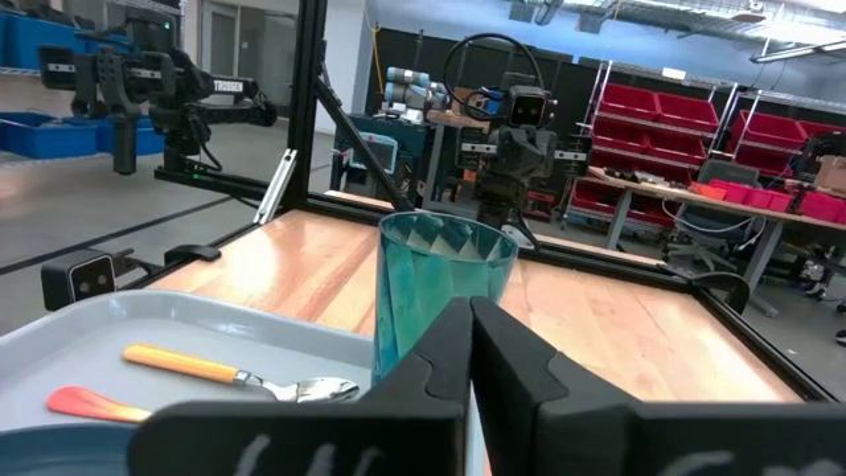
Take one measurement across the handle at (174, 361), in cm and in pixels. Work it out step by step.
Physical size ~ 8.9 cm
Edges: (126, 350), (234, 375)
Size in the image = sqrt((234 - 126)**2 + (375 - 350)**2) = 111 px
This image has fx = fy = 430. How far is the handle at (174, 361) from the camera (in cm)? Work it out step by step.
Depth = focal length * physical size / size in the image = 430 * 8.9 / 111 = 34.5 cm
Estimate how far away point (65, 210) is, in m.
2.659
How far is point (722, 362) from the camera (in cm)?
50.7
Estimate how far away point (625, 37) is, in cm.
409.3
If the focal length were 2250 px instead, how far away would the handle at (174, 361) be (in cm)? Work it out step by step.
Depth = focal length * physical size / size in the image = 2250 * 8.9 / 111 = 180.4 cm
